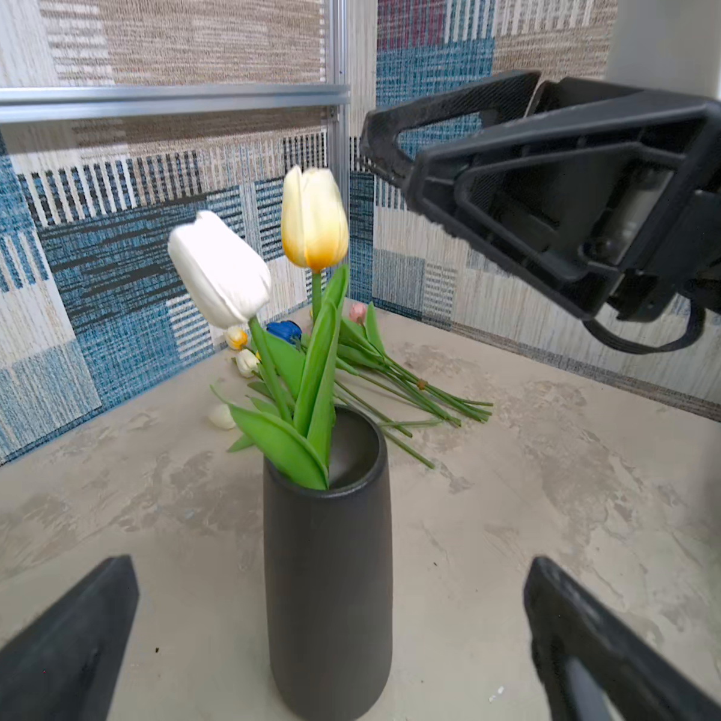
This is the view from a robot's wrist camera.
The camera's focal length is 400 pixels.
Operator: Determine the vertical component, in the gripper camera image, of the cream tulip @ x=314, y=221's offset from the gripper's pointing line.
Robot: up by 5.2 cm
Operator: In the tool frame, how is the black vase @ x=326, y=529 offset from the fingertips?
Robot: right by 0.2 cm / down by 8.2 cm / forward by 8.4 cm
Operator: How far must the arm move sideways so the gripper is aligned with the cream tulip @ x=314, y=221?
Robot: left by 0.3 cm
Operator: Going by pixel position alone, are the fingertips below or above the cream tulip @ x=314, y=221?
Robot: below
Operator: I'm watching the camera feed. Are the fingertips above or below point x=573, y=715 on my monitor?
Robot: above
